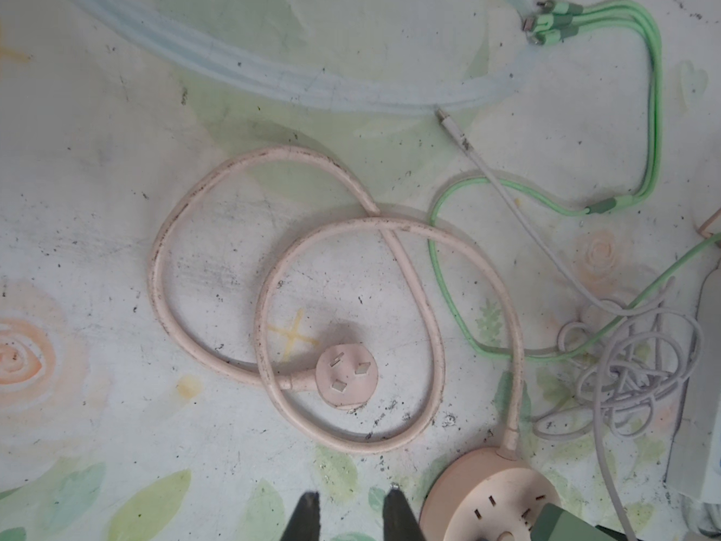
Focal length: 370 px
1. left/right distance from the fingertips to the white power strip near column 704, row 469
0.300 m right
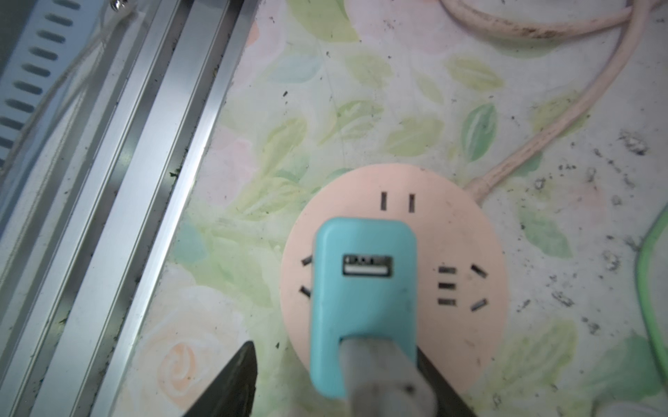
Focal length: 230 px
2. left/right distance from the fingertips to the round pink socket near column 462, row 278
0.061 m right
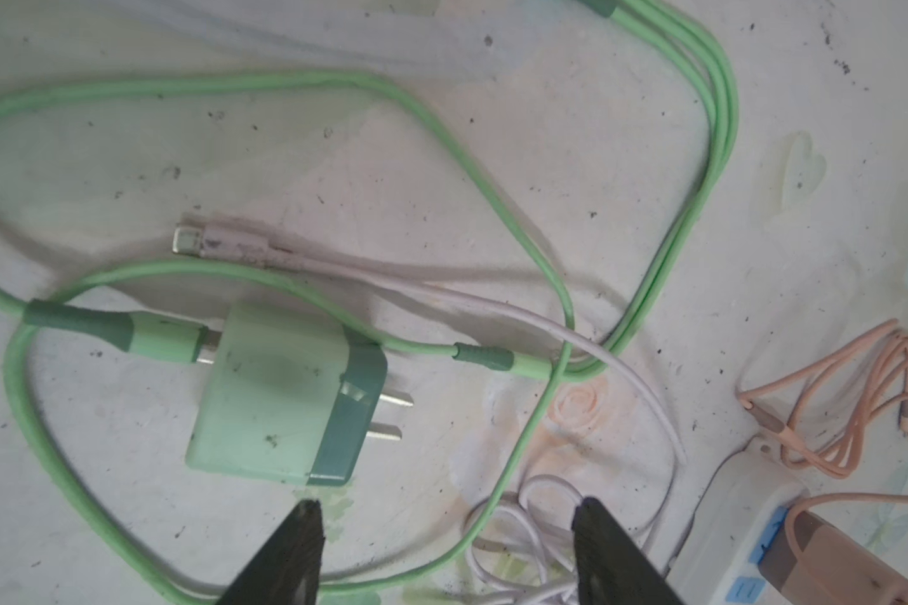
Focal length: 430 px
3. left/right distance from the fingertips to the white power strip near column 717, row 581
0.147 m right
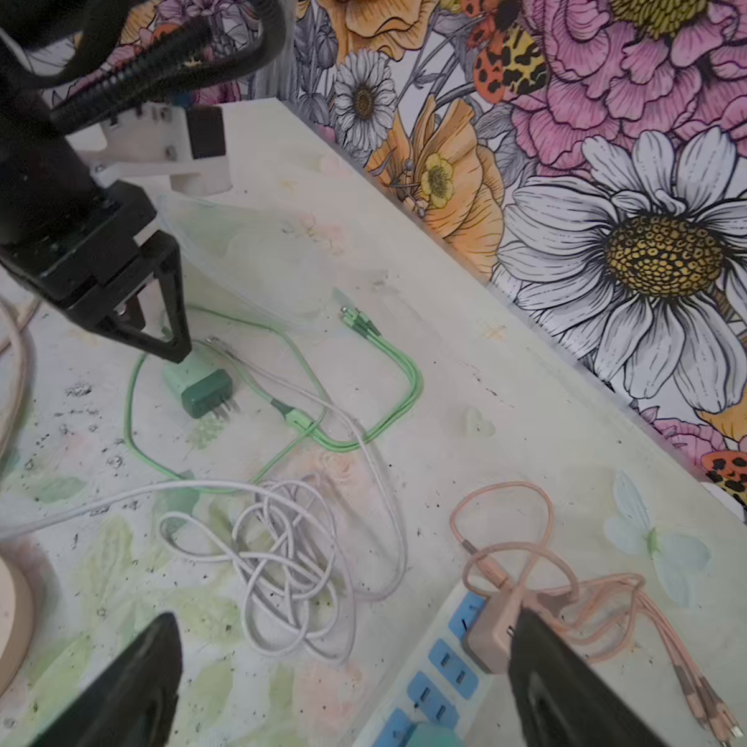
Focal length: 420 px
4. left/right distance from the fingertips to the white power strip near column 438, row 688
0.061 m right
